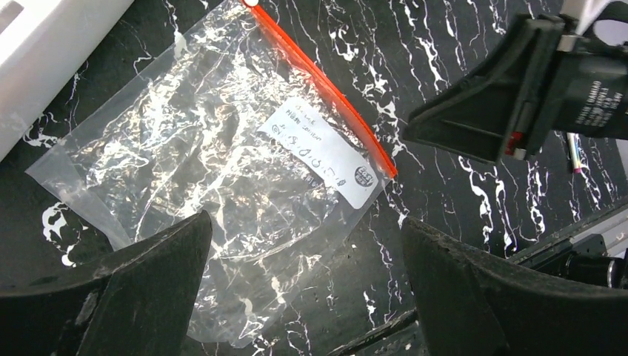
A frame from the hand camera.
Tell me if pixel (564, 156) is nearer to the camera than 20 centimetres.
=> no
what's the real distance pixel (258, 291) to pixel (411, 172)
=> 23.2 centimetres
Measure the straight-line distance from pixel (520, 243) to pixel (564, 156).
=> 18.6 centimetres
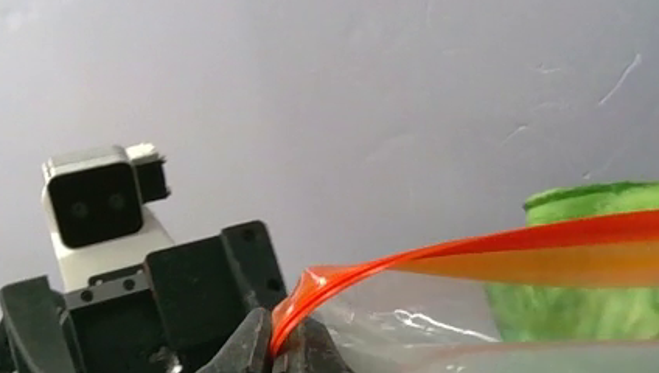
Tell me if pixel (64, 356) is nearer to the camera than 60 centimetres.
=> yes
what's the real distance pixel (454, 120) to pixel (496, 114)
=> 4.1 centimetres
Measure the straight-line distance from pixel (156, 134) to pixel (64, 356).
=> 46.2 centimetres
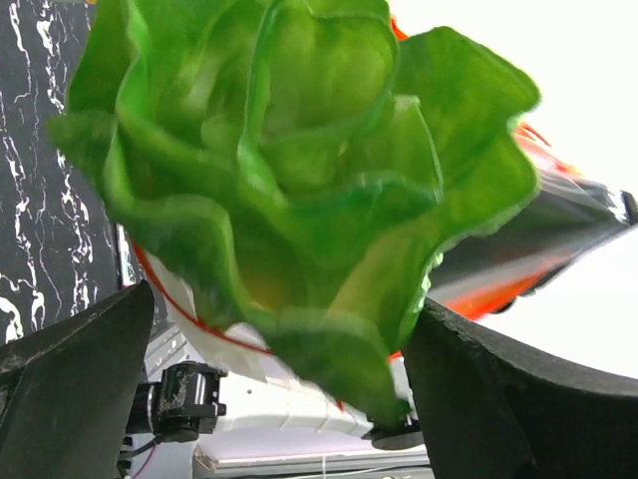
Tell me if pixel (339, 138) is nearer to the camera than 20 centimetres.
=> yes
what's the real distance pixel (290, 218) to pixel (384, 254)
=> 2.4 centimetres
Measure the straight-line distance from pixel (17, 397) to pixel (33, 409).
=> 0.6 centimetres
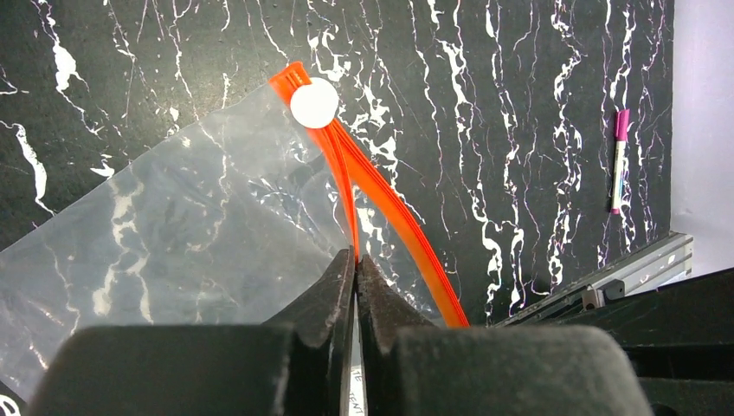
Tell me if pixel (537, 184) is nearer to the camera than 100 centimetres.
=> yes
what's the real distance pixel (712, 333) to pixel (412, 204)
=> 27.0 centimetres
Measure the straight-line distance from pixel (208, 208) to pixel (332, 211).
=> 10.5 centimetres
